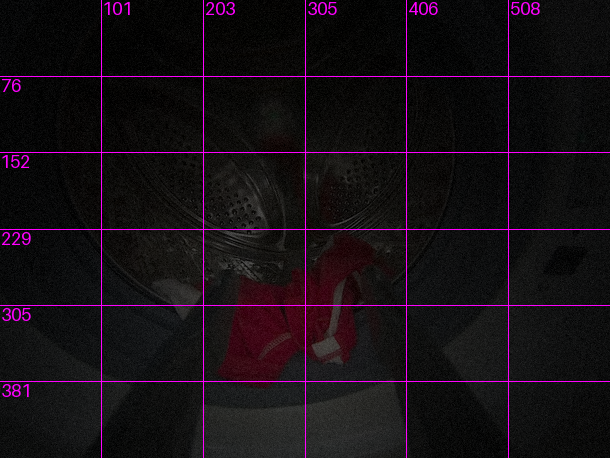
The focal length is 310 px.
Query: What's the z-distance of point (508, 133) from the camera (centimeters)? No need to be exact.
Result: 15 centimetres
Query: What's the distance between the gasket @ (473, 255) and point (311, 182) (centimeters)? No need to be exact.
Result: 36 centimetres
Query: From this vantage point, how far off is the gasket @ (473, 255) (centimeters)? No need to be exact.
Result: 20 centimetres
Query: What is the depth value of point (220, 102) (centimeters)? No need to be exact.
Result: 46 centimetres
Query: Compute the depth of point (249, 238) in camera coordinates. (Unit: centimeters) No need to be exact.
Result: 57 centimetres
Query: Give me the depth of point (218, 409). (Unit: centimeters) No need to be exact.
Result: 26 centimetres
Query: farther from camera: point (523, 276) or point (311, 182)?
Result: point (311, 182)
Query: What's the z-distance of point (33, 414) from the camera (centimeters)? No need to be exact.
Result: 23 centimetres
